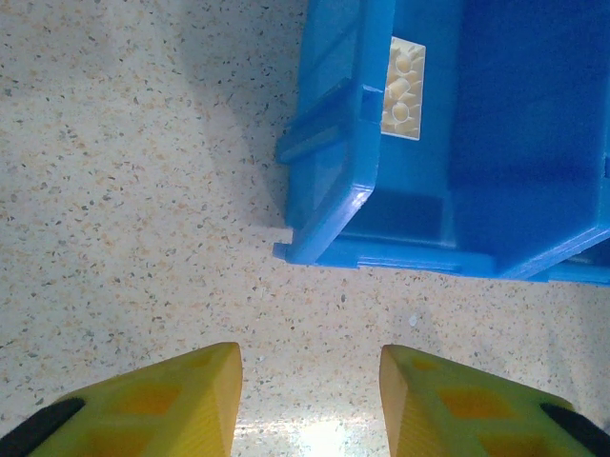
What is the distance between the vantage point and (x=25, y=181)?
0.630ft

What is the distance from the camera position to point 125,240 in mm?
210

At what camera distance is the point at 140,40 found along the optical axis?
210 millimetres

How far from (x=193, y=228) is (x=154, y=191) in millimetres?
31

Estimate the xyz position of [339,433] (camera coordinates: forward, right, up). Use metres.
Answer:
(0.263, 0.025, -0.147)

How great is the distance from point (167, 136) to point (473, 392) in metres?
0.204

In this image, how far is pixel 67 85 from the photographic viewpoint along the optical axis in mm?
198

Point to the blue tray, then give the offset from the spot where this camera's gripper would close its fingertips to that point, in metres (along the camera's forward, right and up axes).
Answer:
(334, 219), offset (0.062, 0.011, 0.038)

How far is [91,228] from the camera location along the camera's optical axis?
0.669 feet

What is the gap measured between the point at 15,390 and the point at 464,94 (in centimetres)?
33.9

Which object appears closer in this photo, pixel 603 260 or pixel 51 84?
pixel 51 84

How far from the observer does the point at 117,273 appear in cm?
20.9

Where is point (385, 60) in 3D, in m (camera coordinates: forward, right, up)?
(0.144, 0.031, 0.065)

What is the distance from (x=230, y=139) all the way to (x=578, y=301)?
0.355 m

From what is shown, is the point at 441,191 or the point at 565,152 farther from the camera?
the point at 441,191

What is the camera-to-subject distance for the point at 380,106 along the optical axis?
14.2 centimetres

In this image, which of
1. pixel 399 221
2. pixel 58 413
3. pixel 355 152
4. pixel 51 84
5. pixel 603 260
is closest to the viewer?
pixel 58 413

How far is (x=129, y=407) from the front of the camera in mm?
66
